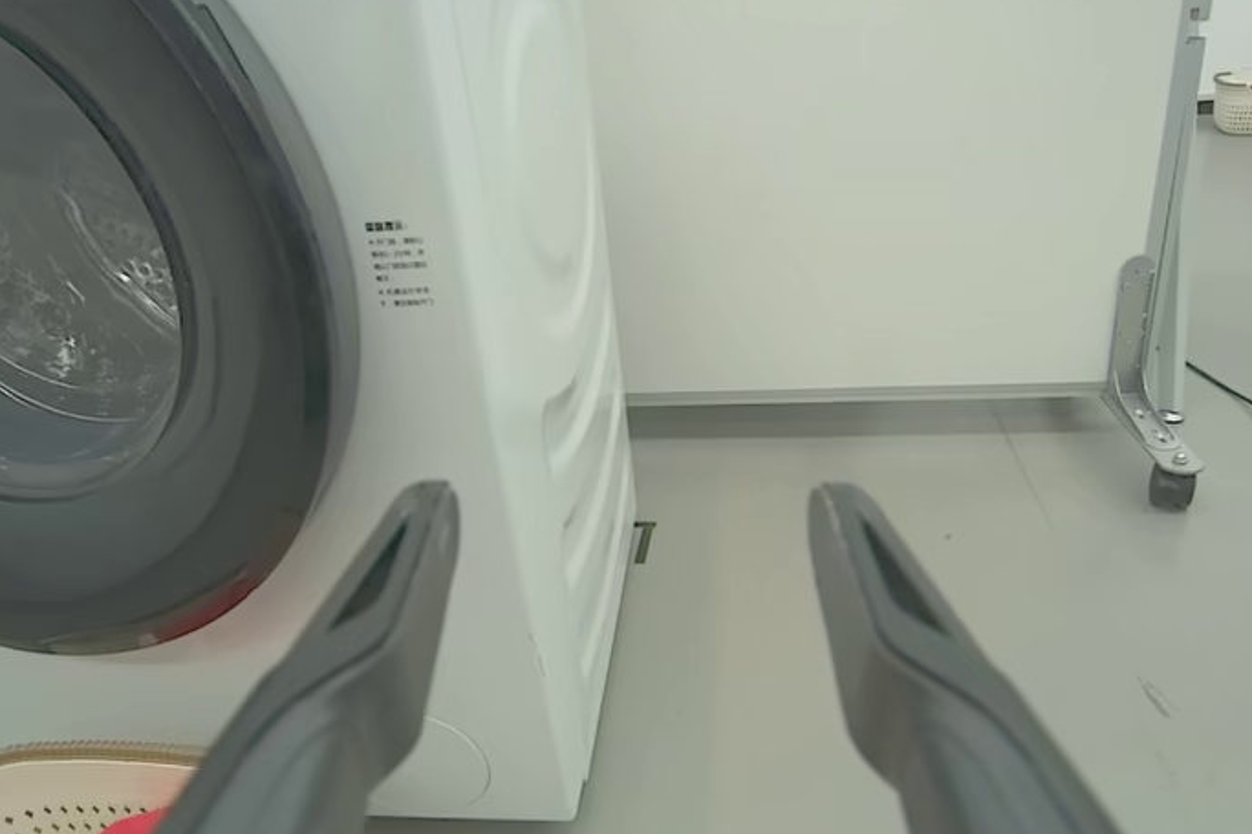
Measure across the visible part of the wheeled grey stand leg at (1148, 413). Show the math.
Actual size ≈ 23.8 cm
Endpoints: (1118, 283), (1171, 510)
Size in pixels = √((1171 − 1118)² + (510 − 283)²) = 233 px
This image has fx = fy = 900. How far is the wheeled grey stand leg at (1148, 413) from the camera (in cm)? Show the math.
Distance = focal length × actual size / size in pixels = 900 × 23.8 / 233 = 91.9 cm
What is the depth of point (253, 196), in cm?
37.8
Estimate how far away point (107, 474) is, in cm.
51.3
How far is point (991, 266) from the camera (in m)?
0.945
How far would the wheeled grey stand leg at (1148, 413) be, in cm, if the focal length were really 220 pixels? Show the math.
Distance = focal length × actual size / size in pixels = 220 × 23.8 / 233 = 22.5 cm
